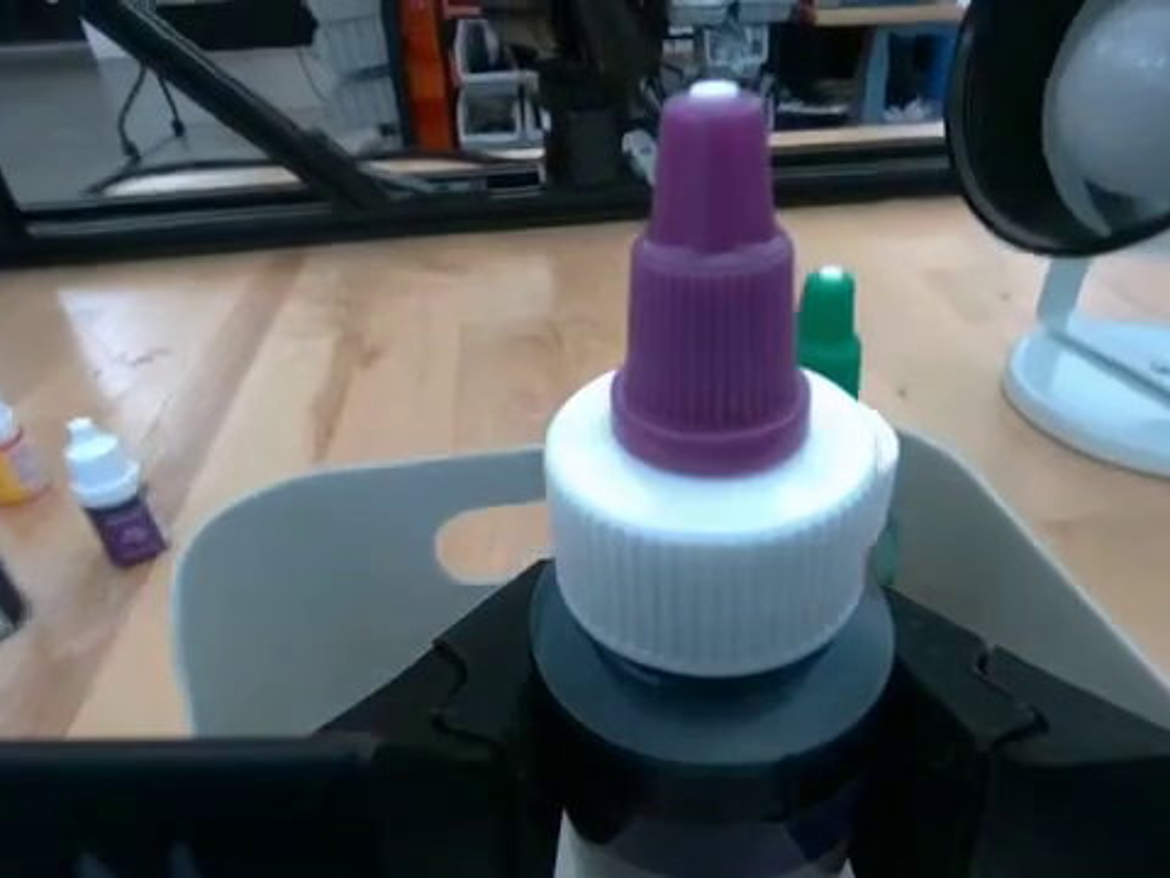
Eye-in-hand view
nearer item, the green-tipped bottle at pixel [829, 340] vs the dark food-coloring bottle at pixel [103, 471] ... The green-tipped bottle.
the green-tipped bottle at pixel [829, 340] / the dark food-coloring bottle at pixel [103, 471] distance ... 22.0 centimetres.
the dark food-coloring bottle at pixel [103, 471] measured length ... 4.7 centimetres.
